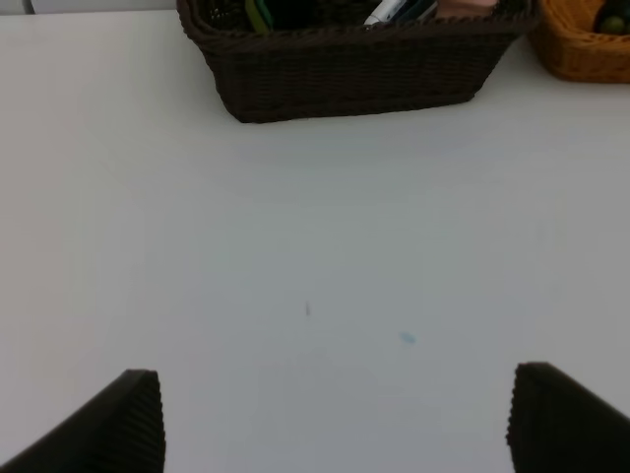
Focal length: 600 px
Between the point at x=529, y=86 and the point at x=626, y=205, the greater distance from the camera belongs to the point at x=529, y=86.
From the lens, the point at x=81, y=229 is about 0.459 m away.
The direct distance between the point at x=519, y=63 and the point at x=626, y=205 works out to 0.204 m.
